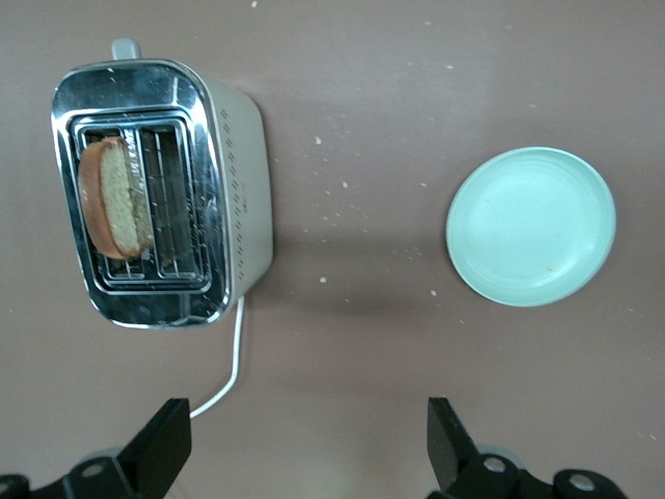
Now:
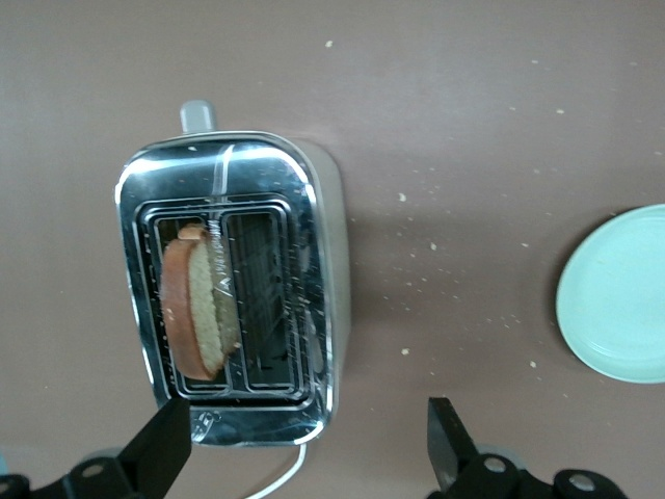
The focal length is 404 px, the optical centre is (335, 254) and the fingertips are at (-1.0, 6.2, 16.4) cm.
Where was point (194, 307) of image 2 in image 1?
[106, 192]
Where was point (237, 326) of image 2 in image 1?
[149, 221]
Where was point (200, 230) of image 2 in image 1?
[117, 138]
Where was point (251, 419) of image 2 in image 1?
[163, 302]
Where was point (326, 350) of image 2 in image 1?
[222, 242]
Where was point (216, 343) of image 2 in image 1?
[131, 232]
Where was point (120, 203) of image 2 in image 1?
[53, 114]
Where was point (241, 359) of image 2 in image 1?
[154, 249]
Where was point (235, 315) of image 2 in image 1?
[148, 212]
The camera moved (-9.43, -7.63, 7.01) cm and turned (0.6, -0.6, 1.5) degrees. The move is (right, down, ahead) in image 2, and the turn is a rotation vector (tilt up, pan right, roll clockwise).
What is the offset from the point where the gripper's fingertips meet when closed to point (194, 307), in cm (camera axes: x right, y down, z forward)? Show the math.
Match in image 1: (106, 192)
Lens distortion: small
With the camera's turn undone = (106, 192) rotated by (-0.6, 0.6, -1.5) degrees = (110, 203)
Shift in y = 203 − 307 = -104 px
Pixels from centre = 203 − 254 = -51 px
Depth = (focal length × move down − pixels from centre × move ahead) ÷ shift = (404 × (-7.63) − (-51) × 7.01) ÷ (-104) = (-3082.52 − (-357.51)) ÷ (-104) = -2725.01 ÷ (-104) = 26.2 cm
Right of the camera = (x − centre x) × depth ÷ focal length = (194 − 335) × 26.2 ÷ 404 = -9.1 cm
Down from the camera = (y − centre y) × depth ÷ focal length = (307 − 254) × 26.2 ÷ 404 = 3.4 cm
Offset = (right, down, depth) − fingertips = (-9.1, 3.4, 26.2) − (-1.0, 6.2, 16.4) = (-8.1, -2.8, 9.8) cm
Between the fingers? no
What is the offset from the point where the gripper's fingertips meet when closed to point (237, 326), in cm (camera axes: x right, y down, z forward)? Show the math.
Match in image 1: (149, 221)
Lens distortion: small
With the camera's turn undone = (149, 221) rotated by (-0.6, 0.6, -1.5) degrees = (153, 230)
Shift in y = 230 − 326 = -96 px
Pixels from centre = 230 − 254 = -24 px
Depth = (focal length × move down − pixels from centre × move ahead) ÷ shift = (404 × (-7.63) − (-24) × 7.01) ÷ (-96) = (-3082.52 − (-168.24)) ÷ (-96) = -2914.28 ÷ (-96) = 30.4 cm
Right of the camera = (x − centre x) × depth ÷ focal length = (237 − 335) × 30.4 ÷ 404 = -7.4 cm
Down from the camera = (y − centre y) × depth ÷ focal length = (326 − 254) × 30.4 ÷ 404 = 5.4 cm
Offset = (right, down, depth) − fingertips = (-7.4, 5.4, 30.4) − (-1.0, 6.2, 16.4) = (-6.4, -0.8, 14.0) cm
Between the fingers? no
